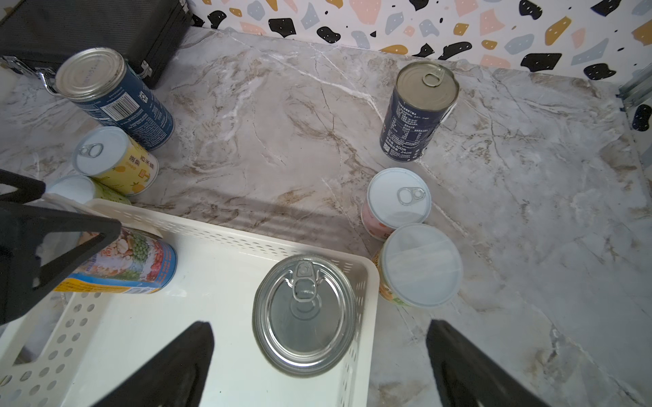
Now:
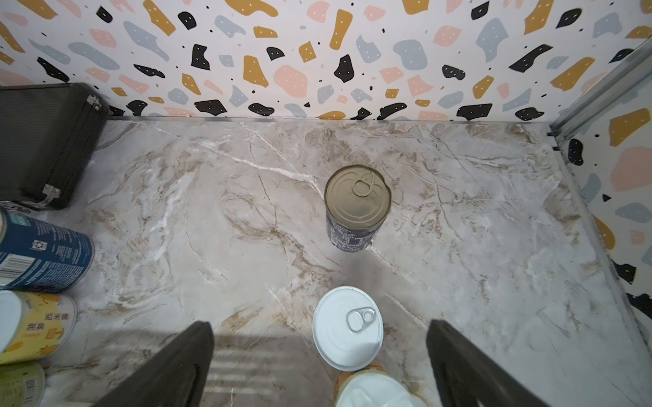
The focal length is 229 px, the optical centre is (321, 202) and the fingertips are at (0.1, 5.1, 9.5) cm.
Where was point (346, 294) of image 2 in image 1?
[399, 176]
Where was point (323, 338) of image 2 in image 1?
[375, 204]
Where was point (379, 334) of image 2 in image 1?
[426, 210]
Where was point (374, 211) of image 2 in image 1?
[441, 99]
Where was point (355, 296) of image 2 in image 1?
[407, 178]
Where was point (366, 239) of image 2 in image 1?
[423, 139]
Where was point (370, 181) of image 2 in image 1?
[440, 76]
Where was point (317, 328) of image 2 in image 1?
[370, 197]
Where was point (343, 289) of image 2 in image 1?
[397, 171]
